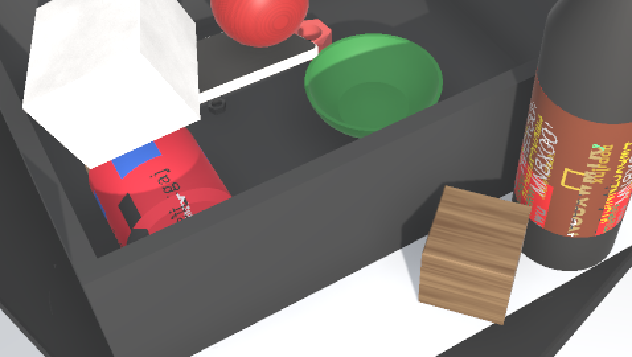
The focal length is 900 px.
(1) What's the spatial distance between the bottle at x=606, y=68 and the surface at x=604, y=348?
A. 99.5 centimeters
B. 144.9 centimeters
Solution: A. 99.5 centimeters
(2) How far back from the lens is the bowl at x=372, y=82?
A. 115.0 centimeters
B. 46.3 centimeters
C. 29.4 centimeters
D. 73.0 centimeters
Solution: D. 73.0 centimeters
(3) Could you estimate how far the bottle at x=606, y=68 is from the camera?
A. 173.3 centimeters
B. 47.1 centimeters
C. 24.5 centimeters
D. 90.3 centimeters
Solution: B. 47.1 centimeters
